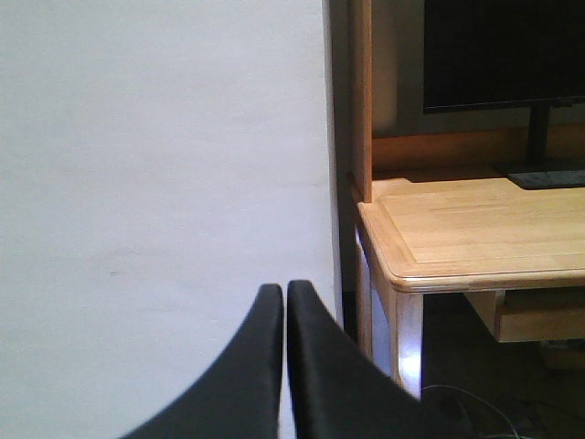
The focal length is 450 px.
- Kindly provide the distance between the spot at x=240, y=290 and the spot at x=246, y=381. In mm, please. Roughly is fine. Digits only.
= 872
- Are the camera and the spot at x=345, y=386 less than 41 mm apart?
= no
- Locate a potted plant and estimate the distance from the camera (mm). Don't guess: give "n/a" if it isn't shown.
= n/a
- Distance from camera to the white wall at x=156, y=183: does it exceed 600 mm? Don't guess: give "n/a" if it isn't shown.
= yes
